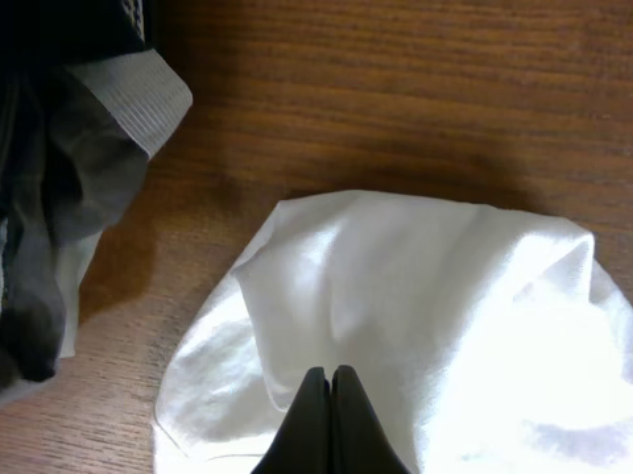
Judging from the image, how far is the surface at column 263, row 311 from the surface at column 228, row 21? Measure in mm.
95
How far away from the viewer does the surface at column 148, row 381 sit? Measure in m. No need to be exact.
0.17
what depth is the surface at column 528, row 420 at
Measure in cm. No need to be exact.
13
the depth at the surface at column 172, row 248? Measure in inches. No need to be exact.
6
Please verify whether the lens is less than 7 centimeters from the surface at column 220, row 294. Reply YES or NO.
NO
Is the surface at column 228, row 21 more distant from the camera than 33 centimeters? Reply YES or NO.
NO
